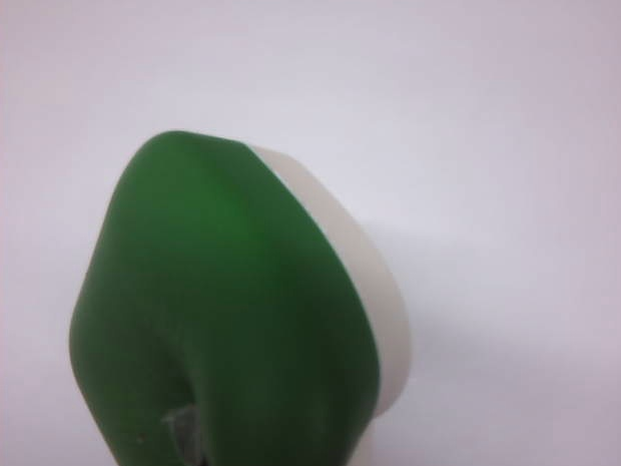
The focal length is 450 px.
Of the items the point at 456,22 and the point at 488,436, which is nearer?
the point at 488,436

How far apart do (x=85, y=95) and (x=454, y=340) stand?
0.217 meters

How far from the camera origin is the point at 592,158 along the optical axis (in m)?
0.198

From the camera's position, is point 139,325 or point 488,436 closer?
point 139,325

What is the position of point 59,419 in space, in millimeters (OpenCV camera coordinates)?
(-105, 78, 193)

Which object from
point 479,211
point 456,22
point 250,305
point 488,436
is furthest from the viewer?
point 456,22

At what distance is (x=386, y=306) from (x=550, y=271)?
2.76 inches

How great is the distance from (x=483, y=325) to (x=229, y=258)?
0.447 ft

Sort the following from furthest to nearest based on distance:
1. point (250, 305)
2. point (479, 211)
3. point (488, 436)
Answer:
point (479, 211) → point (488, 436) → point (250, 305)

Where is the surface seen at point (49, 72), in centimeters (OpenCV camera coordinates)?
(-14.0, -8.6, 24.7)

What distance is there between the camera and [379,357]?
18.5 centimetres

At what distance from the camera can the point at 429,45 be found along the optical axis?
0.725ft

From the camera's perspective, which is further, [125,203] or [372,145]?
[372,145]

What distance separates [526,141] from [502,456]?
0.132 m

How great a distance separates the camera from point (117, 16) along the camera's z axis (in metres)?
0.251

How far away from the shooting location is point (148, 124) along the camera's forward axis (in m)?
0.230

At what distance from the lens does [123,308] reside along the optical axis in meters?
0.099

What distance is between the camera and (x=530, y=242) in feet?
0.635

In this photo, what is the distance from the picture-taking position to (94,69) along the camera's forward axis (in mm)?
244

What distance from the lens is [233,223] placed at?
0.093m

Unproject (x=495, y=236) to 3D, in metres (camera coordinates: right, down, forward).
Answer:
(0.080, 0.001, 0.196)

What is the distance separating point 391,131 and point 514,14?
0.084 m

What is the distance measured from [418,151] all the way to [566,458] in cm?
13.8
